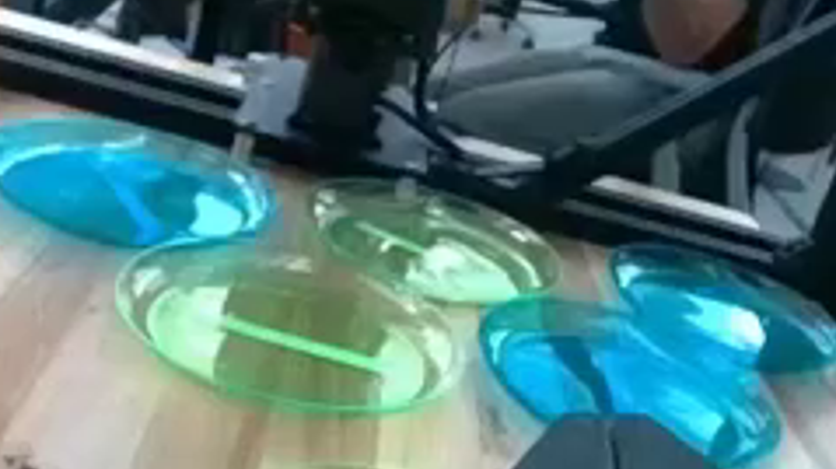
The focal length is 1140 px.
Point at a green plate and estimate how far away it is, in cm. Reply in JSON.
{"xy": [411, 236], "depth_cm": 68.4}
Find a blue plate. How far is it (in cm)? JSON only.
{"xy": [571, 358], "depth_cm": 58.7}
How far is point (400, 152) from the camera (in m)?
0.78
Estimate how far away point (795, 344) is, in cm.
69.9
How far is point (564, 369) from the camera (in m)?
0.58
